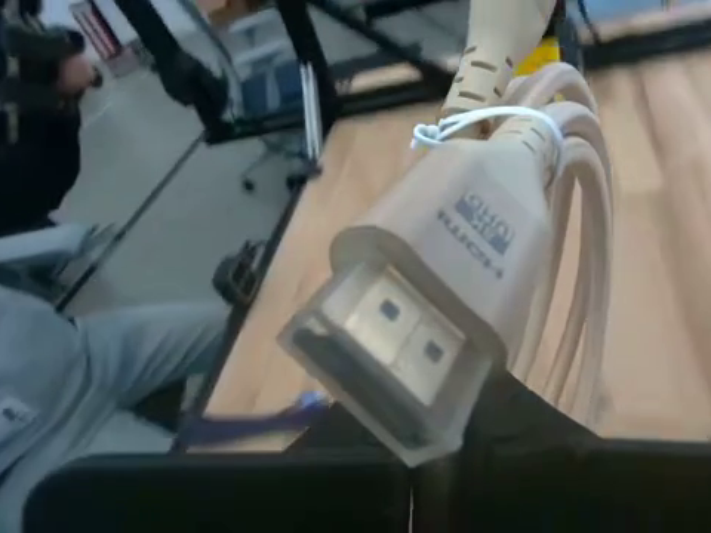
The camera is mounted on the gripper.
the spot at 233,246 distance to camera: 230.1 centimetres
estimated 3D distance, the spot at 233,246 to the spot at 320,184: 164.5 centimetres
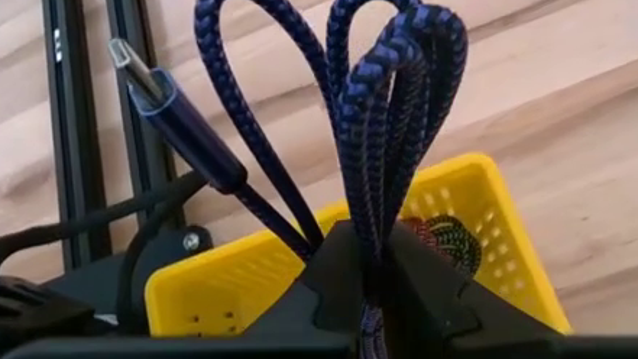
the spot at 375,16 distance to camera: 28.5 centimetres
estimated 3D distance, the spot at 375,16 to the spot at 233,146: 11.9 centimetres
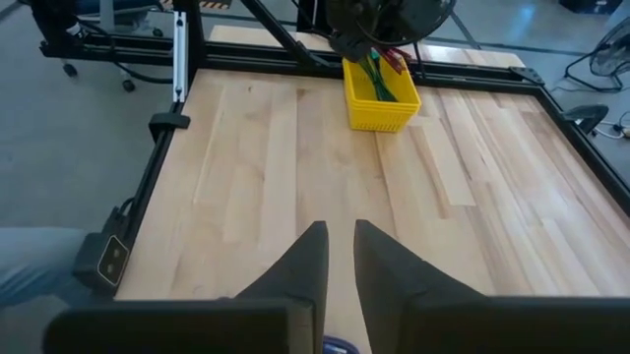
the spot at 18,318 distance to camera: 103.4 centimetres
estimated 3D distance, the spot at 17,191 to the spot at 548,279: 187.5 centimetres
